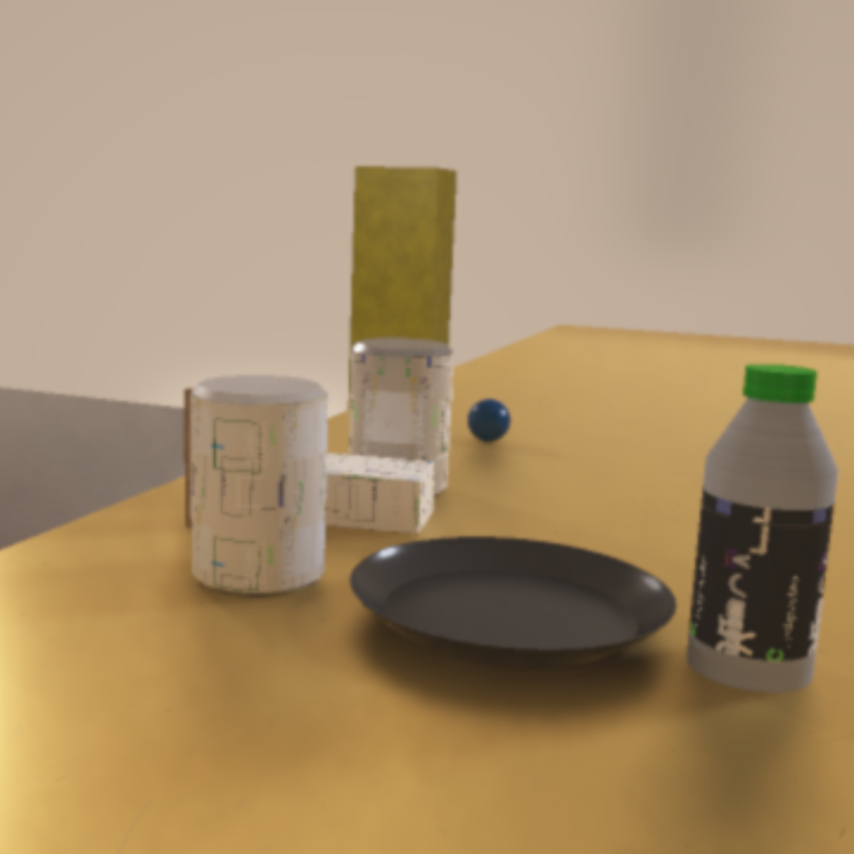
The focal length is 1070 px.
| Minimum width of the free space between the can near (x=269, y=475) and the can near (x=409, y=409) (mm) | 143 |
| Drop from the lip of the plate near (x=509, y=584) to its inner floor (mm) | 15 |
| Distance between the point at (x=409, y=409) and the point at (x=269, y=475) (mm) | 215 |
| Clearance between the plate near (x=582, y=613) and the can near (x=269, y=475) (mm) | 24 |
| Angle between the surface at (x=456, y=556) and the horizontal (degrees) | 40 |
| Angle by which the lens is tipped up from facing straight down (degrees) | 79 |
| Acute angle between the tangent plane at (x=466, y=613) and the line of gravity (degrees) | 90 |
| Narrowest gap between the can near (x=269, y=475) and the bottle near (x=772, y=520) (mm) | 196 |
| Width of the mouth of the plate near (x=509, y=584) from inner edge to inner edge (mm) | 163 |
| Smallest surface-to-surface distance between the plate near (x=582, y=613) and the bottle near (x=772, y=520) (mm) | 8 |
